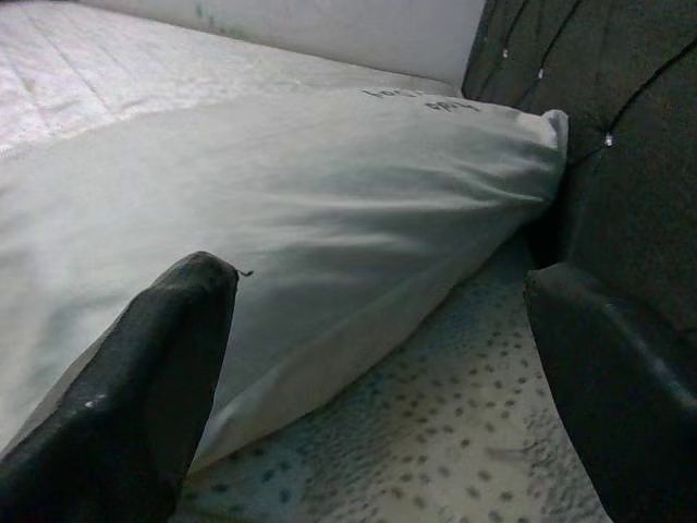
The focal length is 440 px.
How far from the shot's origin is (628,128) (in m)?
0.411

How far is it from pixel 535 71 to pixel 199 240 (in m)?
0.670

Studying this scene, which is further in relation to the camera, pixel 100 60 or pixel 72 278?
pixel 100 60

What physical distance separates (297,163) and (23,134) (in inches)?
20.77

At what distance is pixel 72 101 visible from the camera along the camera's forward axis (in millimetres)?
740

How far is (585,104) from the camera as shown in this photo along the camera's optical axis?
1.680 feet

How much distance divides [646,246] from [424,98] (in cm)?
25.1

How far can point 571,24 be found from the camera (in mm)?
600

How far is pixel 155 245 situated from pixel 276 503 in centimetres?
16.9

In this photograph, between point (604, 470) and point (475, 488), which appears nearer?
point (604, 470)

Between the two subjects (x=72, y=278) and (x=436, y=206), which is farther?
(x=436, y=206)

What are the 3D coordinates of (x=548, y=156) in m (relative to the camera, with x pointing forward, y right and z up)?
(0.487, 0.220, 0.111)

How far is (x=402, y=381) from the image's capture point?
360 mm

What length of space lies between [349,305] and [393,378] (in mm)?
119

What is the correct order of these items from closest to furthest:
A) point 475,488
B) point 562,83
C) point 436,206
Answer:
1. point 475,488
2. point 436,206
3. point 562,83

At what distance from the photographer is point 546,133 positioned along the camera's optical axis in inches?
19.91

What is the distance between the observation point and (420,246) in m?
0.324

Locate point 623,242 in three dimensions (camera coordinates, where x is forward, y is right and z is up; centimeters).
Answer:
(38.4, 23.9, 1.3)

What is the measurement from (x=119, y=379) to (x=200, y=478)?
256mm

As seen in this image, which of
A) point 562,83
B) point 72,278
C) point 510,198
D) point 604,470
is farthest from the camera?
point 562,83

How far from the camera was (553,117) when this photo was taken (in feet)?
1.764

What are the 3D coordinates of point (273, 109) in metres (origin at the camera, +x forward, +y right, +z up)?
(0.374, -0.062, 0.124)

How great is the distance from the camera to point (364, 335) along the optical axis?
0.292m
